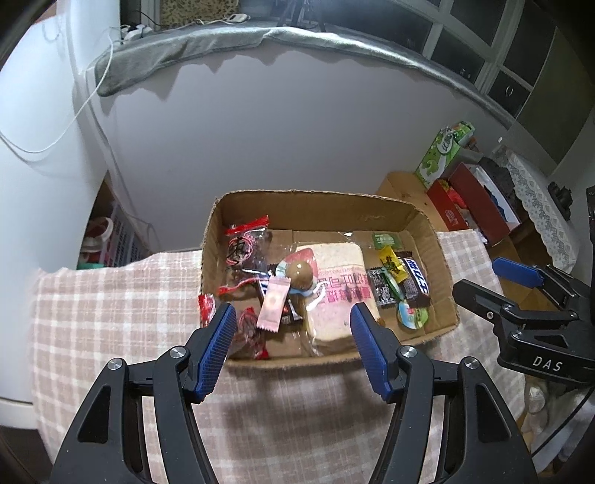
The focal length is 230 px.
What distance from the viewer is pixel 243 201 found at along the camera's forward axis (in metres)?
0.244

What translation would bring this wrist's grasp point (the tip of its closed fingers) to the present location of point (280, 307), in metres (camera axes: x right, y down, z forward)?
(-0.010, 0.017, 0.063)

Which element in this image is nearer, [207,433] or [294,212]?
[207,433]

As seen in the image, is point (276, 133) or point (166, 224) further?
point (166, 224)

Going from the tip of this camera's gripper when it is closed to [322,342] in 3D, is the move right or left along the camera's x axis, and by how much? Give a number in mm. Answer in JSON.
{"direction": "right", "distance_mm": 27}

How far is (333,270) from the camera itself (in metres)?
0.229

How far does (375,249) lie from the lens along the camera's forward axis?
0.290 metres

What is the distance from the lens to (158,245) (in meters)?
0.874

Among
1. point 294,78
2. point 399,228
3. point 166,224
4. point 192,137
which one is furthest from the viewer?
point 166,224

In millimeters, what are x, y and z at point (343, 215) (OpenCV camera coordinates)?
(62, -40, 278)

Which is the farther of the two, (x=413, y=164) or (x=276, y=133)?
(x=413, y=164)

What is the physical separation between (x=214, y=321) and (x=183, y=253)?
0.650 feet

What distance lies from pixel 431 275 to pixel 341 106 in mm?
506

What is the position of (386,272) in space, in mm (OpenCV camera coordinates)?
(112, 30, 260)

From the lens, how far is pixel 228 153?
23.35 inches

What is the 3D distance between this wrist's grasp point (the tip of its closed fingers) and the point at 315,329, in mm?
80

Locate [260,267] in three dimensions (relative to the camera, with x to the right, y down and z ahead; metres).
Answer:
(-0.033, 0.020, 0.227)

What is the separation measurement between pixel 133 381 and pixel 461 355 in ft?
1.182

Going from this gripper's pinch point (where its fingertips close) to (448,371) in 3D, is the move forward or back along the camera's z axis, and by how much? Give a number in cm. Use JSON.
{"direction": "back", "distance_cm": 6.6}

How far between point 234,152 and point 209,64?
0.271m

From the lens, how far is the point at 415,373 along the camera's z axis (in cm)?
6.3

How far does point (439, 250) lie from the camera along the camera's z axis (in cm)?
23.8

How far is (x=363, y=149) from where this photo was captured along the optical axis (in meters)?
0.686

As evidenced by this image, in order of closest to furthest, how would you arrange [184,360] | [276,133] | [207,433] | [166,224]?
1. [184,360]
2. [207,433]
3. [276,133]
4. [166,224]

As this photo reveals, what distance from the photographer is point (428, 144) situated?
2.288 ft

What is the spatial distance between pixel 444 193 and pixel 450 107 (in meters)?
0.322

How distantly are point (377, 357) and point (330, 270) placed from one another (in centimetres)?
15.3
